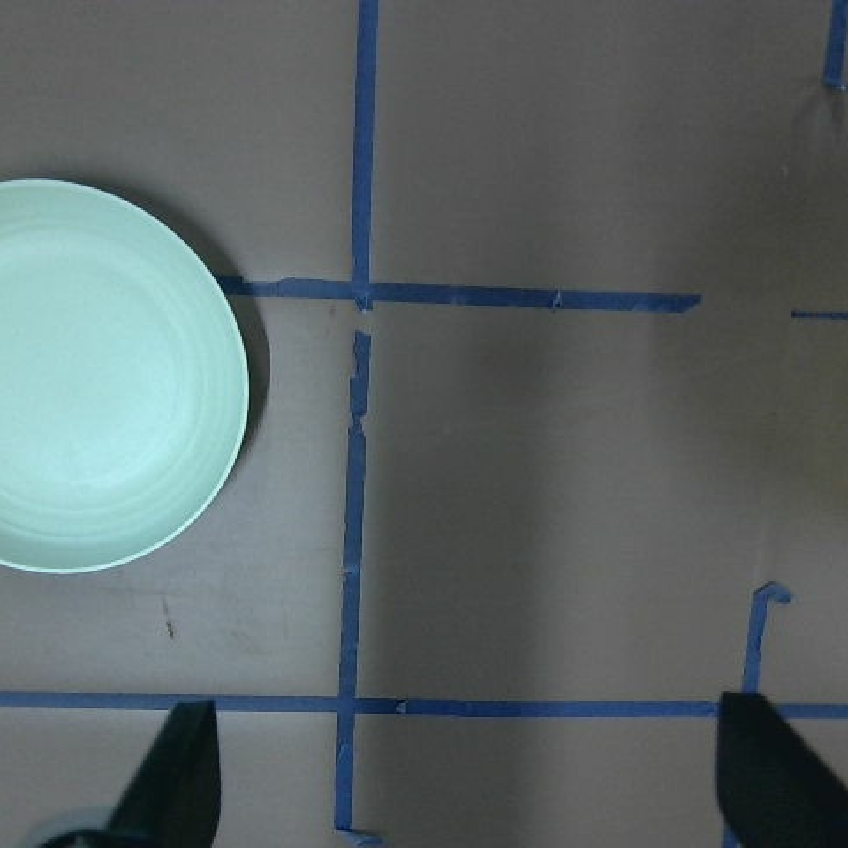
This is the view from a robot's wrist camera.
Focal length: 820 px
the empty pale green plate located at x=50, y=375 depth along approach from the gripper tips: 28.7 cm.
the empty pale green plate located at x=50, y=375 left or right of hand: Left.
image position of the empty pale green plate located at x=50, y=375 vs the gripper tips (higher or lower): Higher.
